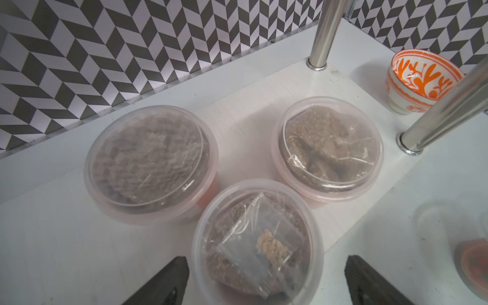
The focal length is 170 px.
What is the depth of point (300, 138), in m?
0.130
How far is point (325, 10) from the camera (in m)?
0.218
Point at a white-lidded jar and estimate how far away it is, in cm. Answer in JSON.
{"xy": [151, 177], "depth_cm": 10.6}
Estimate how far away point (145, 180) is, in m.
0.104
